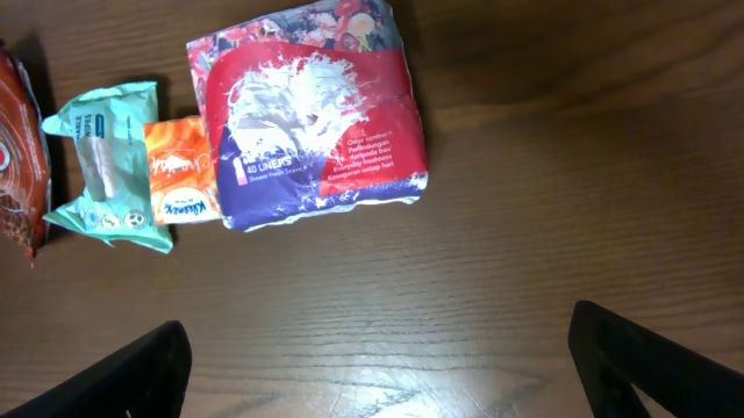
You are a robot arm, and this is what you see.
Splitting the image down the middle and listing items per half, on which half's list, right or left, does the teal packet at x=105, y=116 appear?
left

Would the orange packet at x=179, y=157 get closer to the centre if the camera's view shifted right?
no

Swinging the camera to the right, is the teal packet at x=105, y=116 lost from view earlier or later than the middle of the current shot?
earlier

